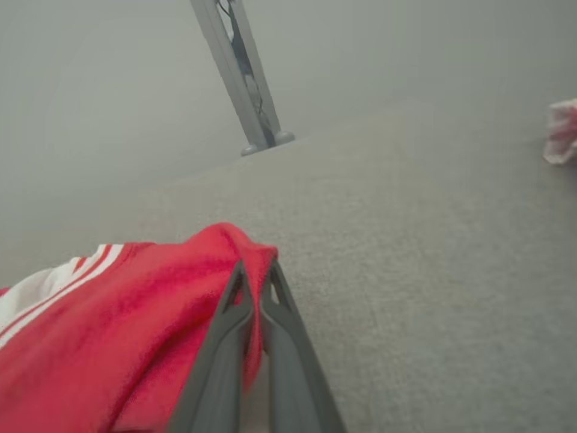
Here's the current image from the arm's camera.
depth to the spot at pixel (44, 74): 450 mm.
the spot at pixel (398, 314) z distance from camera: 142 mm.
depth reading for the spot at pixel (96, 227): 292 mm.
